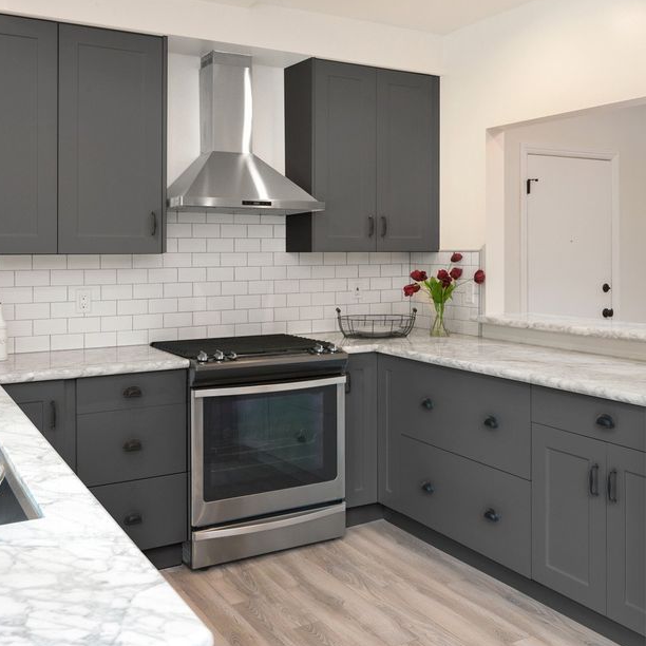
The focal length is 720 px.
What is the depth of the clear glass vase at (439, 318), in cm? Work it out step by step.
Edge pixels: (436, 304), (439, 337)
Physical size ≈ 18.5 cm
Size in pixels = √((439 − 436)² + (337 − 304)²) = 33 px
Depth = focal length × physical size ÷ size in pixels = 720 × 18.5 ÷ 33 = 403.6 cm
